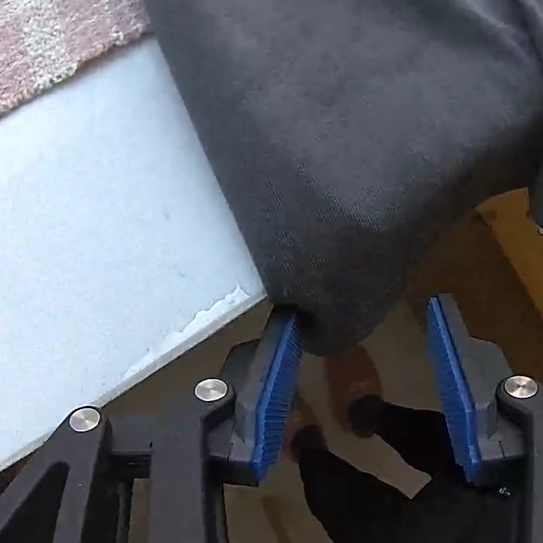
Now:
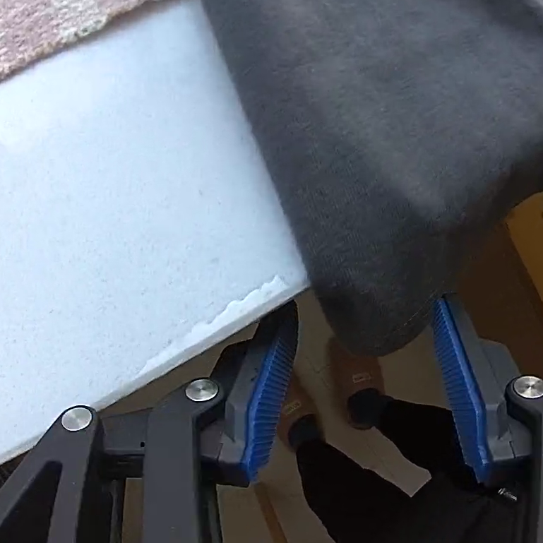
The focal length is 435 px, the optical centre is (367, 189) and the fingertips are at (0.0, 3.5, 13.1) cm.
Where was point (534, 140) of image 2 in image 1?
[478, 148]
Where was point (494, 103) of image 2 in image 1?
[436, 114]
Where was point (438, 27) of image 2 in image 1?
[379, 47]
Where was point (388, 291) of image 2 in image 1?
[338, 298]
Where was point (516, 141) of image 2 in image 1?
[458, 150]
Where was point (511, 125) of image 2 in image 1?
[453, 135]
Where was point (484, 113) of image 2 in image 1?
[426, 125]
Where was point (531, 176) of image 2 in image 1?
[481, 181]
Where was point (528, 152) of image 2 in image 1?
[472, 160]
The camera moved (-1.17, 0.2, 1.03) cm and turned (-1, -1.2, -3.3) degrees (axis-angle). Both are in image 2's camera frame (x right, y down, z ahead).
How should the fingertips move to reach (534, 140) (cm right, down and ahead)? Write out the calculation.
Match in image 1: (478, 148)
Lens distortion: too large to triangulate
Depth by eye ≈ 11.7 cm
Right of the camera ≈ 4.8 cm
Down from the camera ≈ -1.4 cm
Offset = (right, down, depth) − fingertips = (4.8, -1.4, 11.7) − (0.0, 3.5, 13.1) = (4.8, -4.9, -1.4) cm
Would the fingertips close on that exact spot? no
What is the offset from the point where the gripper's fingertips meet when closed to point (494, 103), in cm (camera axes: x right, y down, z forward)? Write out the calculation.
Match in image 1: (436, 114)
Lens distortion: too large to triangulate
Depth by eye ≈ 11.3 cm
Right of the camera ≈ 3.5 cm
Down from the camera ≈ -2.3 cm
Offset = (right, down, depth) − fingertips = (3.5, -2.3, 11.3) − (0.0, 3.5, 13.1) = (3.5, -5.8, -1.8) cm
Would the fingertips close on that exact spot? no
